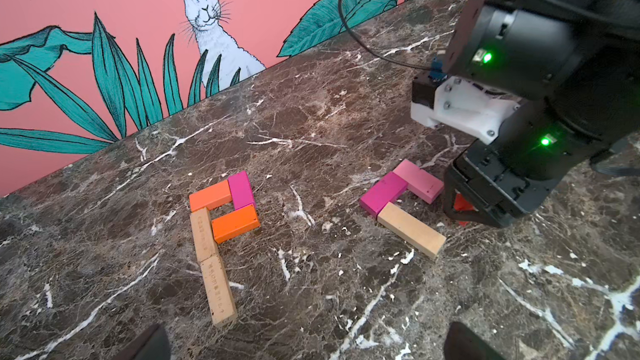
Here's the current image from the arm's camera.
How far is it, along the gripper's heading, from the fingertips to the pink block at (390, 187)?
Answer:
26.2 cm.
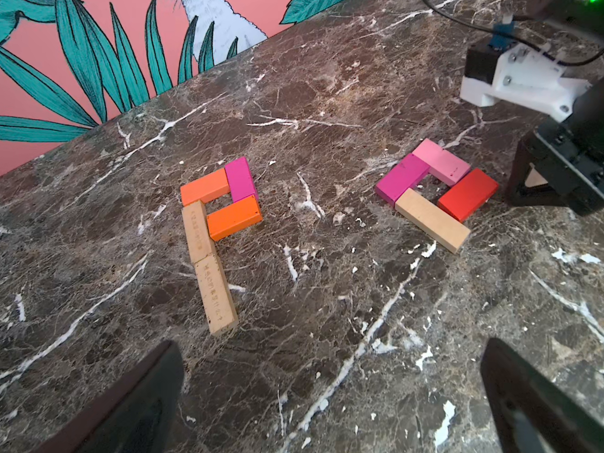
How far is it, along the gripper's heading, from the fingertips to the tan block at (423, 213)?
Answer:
21.2 cm.
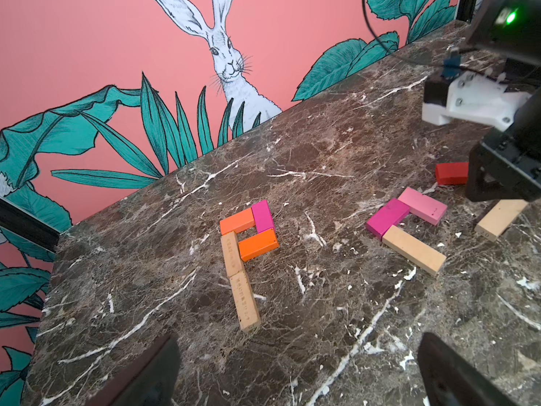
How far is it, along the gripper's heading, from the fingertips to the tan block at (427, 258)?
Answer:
18.6 cm.
